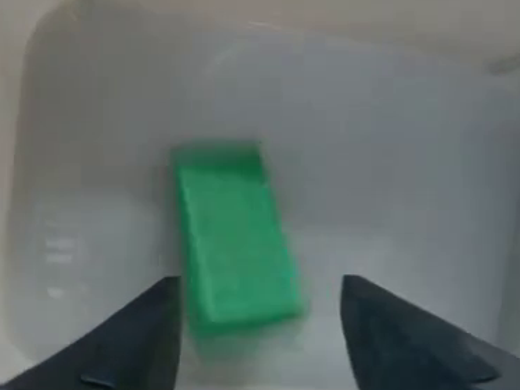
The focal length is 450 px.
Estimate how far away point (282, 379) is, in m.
0.16
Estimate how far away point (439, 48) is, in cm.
15.0
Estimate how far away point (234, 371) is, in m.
0.16
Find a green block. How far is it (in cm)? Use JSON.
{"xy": [240, 280], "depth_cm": 13.8}
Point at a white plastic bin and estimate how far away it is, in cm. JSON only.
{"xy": [442, 89], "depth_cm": 16.3}
